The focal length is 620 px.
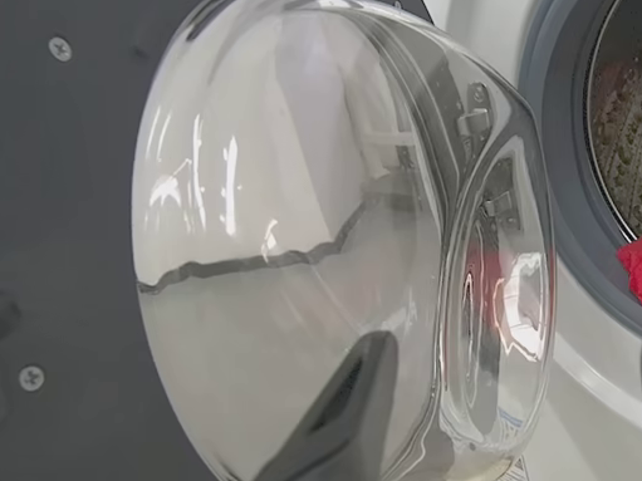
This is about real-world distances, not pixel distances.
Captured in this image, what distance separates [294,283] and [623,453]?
0.414 metres

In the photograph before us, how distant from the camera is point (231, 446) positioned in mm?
264

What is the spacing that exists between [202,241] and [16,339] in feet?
0.238

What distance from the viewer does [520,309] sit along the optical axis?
0.352 m

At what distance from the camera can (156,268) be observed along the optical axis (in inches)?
9.98

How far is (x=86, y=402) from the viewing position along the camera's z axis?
22.6 cm

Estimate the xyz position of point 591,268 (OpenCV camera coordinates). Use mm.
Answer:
(231, 21, 502)

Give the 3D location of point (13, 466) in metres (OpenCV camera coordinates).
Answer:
(-0.089, 0.068, 0.206)

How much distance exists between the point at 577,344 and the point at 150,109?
434 mm

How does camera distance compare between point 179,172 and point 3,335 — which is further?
point 179,172

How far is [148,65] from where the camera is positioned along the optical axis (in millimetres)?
262

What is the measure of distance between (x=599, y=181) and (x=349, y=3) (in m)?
0.340

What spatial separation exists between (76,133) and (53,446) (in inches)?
4.03

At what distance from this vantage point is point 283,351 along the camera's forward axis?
0.271 metres

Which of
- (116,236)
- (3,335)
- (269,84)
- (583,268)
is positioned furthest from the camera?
(583,268)

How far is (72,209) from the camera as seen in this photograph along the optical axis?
23.3 cm

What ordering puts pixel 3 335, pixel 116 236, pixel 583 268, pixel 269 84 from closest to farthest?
pixel 3 335
pixel 116 236
pixel 269 84
pixel 583 268

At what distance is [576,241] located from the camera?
0.507 meters

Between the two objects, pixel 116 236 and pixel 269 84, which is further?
pixel 269 84

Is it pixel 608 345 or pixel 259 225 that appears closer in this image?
pixel 259 225

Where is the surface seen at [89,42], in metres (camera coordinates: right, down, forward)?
(-0.076, -0.067, 0.246)

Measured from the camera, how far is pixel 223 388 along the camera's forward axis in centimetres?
26.1

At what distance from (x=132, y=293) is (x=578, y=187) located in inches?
16.37
